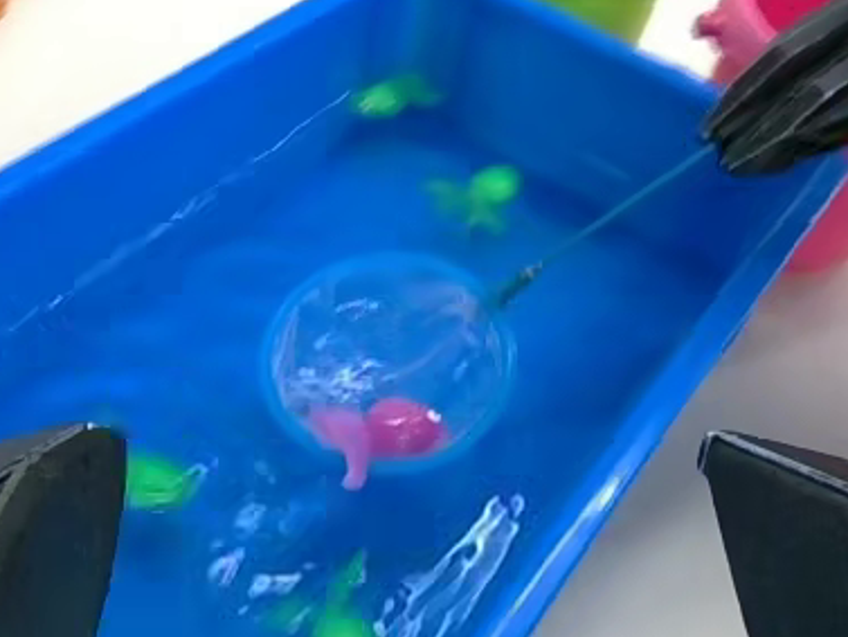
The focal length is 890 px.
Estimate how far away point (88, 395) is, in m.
0.280
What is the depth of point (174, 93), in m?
0.283
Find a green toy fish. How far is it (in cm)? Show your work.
Pixel: (480, 201)
Opposite edges: (437, 200), (511, 200)
Apparent size = 511 - 437 = 74 px
Actual size ≈ 3.1 cm
Distance from the camera = focal length × actual size / apparent size = 890 × 3.1 / 74 = 37.3 cm
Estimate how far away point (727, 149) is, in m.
0.246
